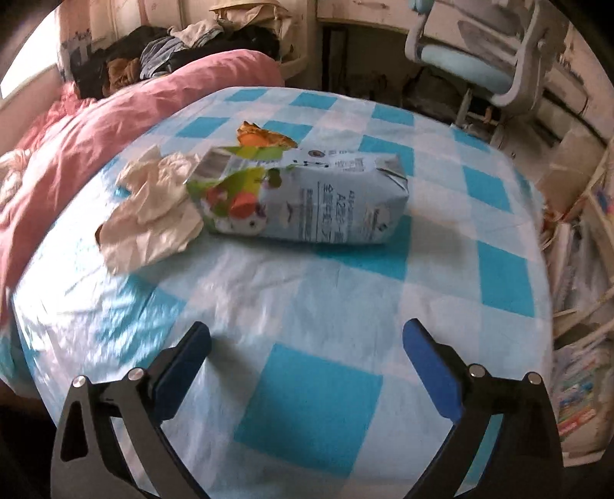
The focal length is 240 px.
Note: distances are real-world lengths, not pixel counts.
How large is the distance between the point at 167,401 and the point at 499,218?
25.8cm

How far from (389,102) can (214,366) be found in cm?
130.6

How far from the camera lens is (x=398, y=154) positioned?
0.662ft

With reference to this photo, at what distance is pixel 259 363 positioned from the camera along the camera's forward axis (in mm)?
103

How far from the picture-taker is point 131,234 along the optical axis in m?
0.130

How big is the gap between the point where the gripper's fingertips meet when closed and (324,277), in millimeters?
27

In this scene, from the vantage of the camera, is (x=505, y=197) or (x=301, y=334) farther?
(x=505, y=197)

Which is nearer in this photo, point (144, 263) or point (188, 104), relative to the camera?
point (144, 263)

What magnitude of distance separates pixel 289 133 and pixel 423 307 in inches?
8.04

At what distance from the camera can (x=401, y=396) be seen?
91 millimetres

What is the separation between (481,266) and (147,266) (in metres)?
0.227

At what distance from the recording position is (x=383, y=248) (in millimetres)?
141

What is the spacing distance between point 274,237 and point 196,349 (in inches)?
2.85

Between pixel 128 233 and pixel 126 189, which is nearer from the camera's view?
pixel 128 233

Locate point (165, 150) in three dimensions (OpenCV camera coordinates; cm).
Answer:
(-16.2, -12.3, 21.4)

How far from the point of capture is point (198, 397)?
3.56 inches

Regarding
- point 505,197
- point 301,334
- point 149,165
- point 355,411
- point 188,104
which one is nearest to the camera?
point 355,411

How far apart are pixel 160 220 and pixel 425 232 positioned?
0.594ft

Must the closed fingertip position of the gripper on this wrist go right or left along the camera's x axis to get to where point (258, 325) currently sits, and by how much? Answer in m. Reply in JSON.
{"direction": "left", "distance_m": 0.025}

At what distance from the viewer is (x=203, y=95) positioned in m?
0.323

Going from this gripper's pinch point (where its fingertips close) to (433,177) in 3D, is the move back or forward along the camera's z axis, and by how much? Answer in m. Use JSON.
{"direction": "forward", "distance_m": 0.054}

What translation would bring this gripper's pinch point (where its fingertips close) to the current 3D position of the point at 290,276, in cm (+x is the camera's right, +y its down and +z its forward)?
(-1.0, -2.6, 0.1)

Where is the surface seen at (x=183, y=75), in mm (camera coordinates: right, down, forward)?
(-249, -368, 318)

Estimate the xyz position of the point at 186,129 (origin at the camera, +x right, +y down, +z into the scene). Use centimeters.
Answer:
(-15.4, -16.5, 24.1)

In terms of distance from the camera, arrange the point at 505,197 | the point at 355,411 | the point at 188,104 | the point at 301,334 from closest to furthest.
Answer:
the point at 355,411, the point at 301,334, the point at 505,197, the point at 188,104

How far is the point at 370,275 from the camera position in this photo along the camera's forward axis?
0.130 m

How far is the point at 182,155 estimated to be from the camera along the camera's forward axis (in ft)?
0.522
